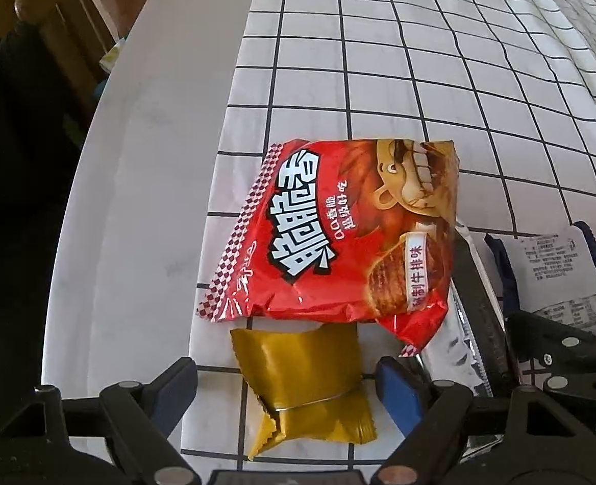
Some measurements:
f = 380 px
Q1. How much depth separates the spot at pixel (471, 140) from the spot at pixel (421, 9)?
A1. 6.6 cm

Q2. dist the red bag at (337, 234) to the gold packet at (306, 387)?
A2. 5.9 cm

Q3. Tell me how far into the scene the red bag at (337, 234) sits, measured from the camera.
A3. 14.6 cm

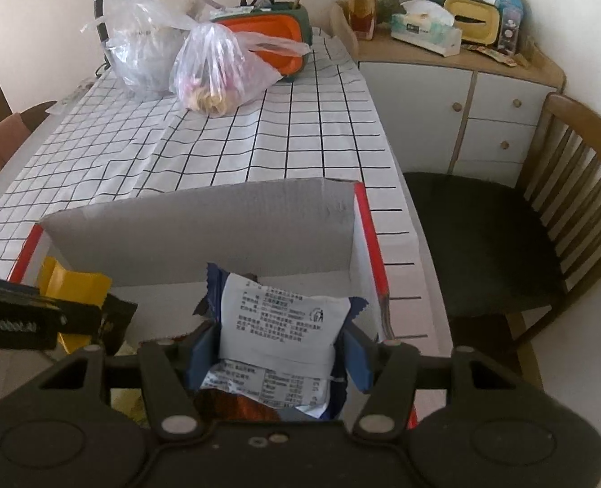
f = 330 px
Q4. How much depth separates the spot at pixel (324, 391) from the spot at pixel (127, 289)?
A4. 18.2 cm

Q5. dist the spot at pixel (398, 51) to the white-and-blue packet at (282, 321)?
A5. 75.0 cm

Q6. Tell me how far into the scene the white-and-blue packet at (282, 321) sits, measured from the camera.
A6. 13.1 cm

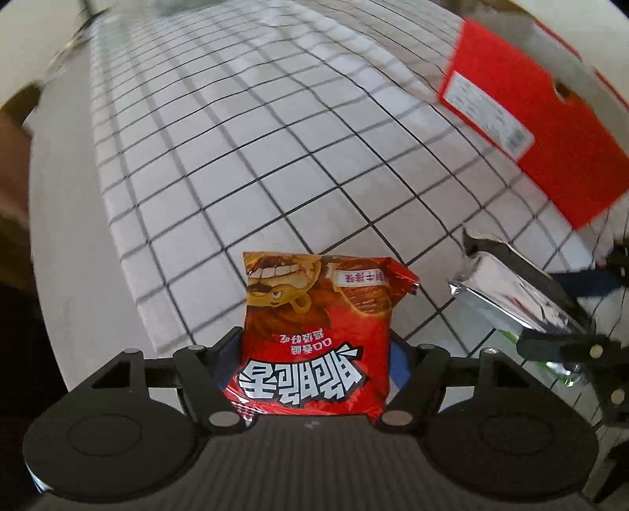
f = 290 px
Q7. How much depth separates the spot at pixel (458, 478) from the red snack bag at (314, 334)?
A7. 8.7 cm

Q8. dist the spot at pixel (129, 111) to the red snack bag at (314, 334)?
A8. 31.0 cm

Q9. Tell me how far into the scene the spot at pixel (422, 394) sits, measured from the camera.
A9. 6.8 cm

